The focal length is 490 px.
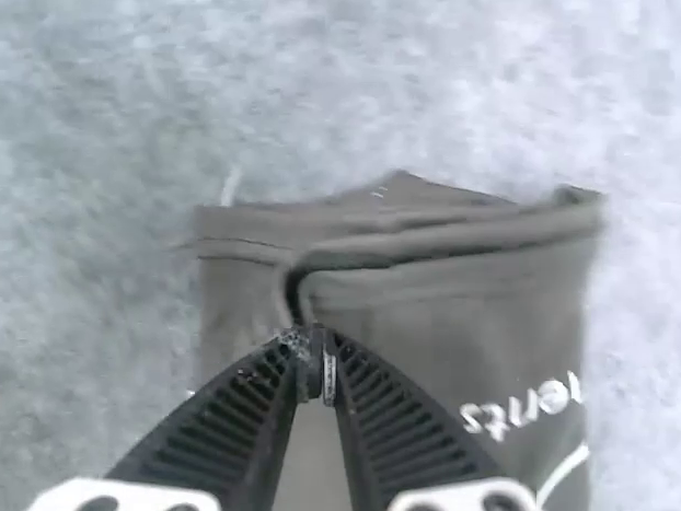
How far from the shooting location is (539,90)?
0.18 meters

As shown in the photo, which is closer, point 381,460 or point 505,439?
point 381,460

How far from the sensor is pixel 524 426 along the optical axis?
18.0cm

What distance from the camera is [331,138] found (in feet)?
0.58

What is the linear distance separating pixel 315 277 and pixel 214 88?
0.07 m

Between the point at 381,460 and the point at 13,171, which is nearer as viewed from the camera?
the point at 381,460

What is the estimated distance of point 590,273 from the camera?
0.20 metres

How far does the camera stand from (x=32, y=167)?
0.17 metres

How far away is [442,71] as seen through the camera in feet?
0.58

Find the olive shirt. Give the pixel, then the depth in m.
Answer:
(464, 324), 0.175 m

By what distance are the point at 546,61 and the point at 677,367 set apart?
0.483ft

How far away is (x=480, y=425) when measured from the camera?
0.18 m

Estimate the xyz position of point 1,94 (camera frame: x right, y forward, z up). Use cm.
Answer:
(-10.8, 16.0, 5.1)

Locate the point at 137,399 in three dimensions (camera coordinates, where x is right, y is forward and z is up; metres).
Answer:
(-0.075, 0.186, -0.054)

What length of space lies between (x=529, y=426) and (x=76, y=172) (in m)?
0.18

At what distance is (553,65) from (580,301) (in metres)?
0.09

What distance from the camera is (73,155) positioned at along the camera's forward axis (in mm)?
167
